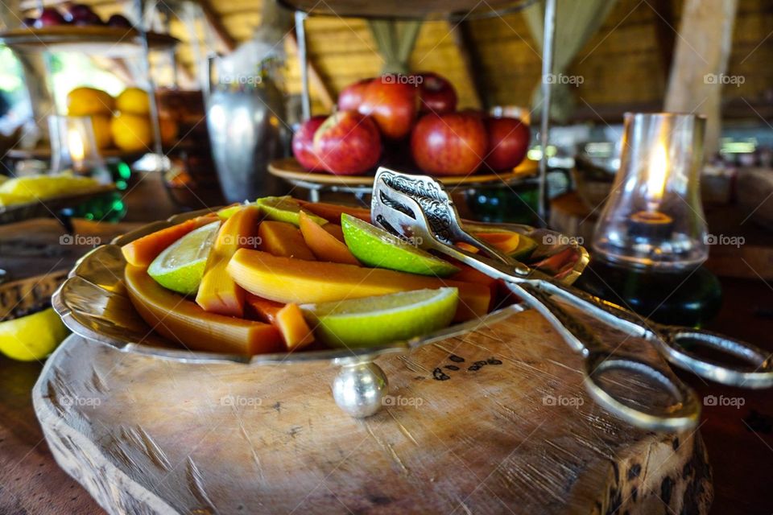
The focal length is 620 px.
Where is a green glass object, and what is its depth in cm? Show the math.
Location: (657, 292)
Edge pixels: (578, 279), (720, 303)
Apparent span = √((720 - 578)² + (303 - 279)²) = 144 px
Real span ≈ 11.3 cm
Depth = focal length × real span / apparent span = 620 × 11.3 / 144 = 48.7 cm
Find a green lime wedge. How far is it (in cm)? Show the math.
Location: (382, 317)
Edge pixels: (312, 325), (455, 307)
Apparent span = √((455 - 312)² + (325 - 307)²) = 144 px
Real span ≈ 6.7 cm
Depth = focal length × real span / apparent span = 620 × 6.7 / 144 = 28.8 cm
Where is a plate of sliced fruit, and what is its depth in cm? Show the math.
Location: (290, 289)
Edge pixels: (56, 293), (580, 273)
Apparent span = √((580 - 56)² + (293 - 273)²) = 524 px
Real span ≈ 27.1 cm
Depth = focal length × real span / apparent span = 620 × 27.1 / 524 = 32.1 cm
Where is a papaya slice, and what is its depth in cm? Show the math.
Location: (339, 282)
Edge pixels: (228, 270), (489, 297)
Apparent span = √((489 - 228)² + (297 - 270)²) = 262 px
Real span ≈ 13.2 cm
Depth = focal length × real span / apparent span = 620 × 13.2 / 262 = 31.2 cm
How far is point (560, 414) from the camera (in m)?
0.36
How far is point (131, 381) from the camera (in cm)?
39.9
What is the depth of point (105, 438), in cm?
34.4
